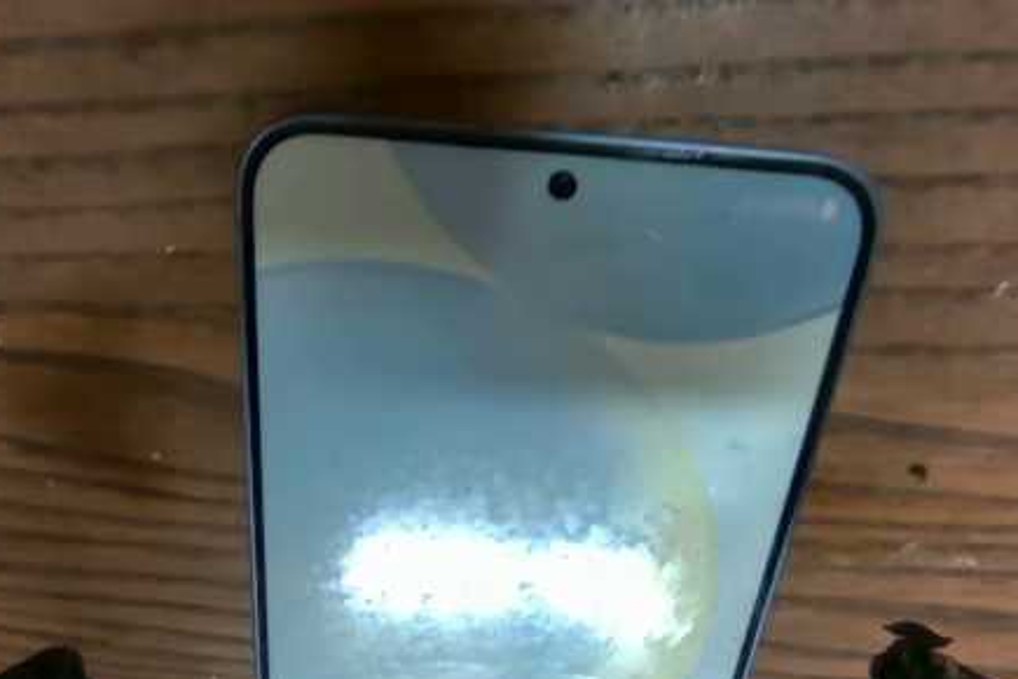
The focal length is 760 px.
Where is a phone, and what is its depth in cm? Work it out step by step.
Pixel: (504, 469)
Endpoints: (249, 479), (806, 479)
Apparent size = 806 − 249 = 557 px
Physical size ≈ 7.6 cm
Depth = focal length × physical size ÷ apparent size = 760 × 7.6 ÷ 557 = 10.4 cm
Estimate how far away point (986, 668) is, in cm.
12.7
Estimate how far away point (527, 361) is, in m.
0.097
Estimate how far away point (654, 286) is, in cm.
9.3
